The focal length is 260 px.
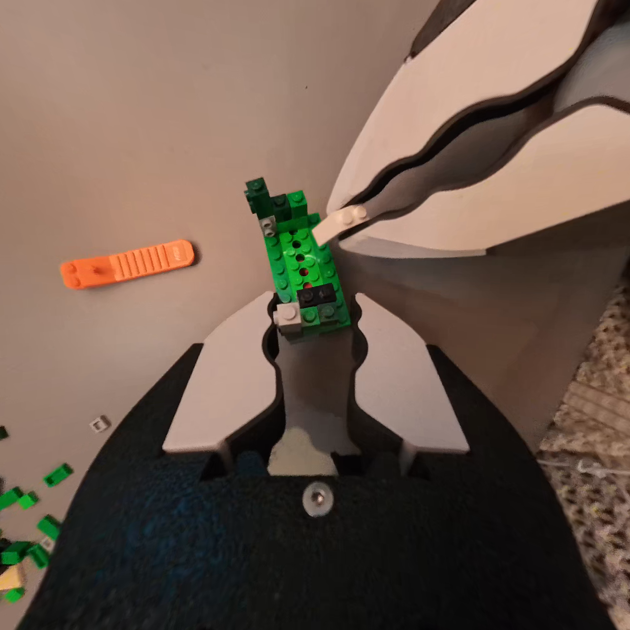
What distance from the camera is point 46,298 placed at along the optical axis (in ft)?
0.53

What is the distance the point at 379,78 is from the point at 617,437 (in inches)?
9.19

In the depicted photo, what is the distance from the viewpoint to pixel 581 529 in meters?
0.14

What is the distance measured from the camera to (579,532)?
0.459ft

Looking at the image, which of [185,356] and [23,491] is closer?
[185,356]

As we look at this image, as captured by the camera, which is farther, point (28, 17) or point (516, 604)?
point (28, 17)

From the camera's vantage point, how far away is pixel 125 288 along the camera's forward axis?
0.528 ft

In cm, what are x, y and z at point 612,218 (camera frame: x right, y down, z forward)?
(8.0, -2.6, 7.2)

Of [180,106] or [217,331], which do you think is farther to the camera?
[180,106]

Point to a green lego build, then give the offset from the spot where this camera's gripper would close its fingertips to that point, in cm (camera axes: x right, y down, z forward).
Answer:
[300,259], offset (-0.8, -2.0, -0.7)

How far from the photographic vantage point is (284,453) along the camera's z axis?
171 mm

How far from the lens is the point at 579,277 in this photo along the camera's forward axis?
0.531 ft

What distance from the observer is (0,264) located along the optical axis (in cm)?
15.9

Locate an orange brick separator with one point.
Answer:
[126,264]

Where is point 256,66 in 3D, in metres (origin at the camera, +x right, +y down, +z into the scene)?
(-0.033, -0.142, 0.151)

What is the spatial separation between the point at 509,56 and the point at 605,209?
0.05m

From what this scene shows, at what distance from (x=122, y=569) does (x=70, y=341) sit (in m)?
0.17

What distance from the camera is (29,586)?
6.94 inches

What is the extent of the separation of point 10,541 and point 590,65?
0.37 meters
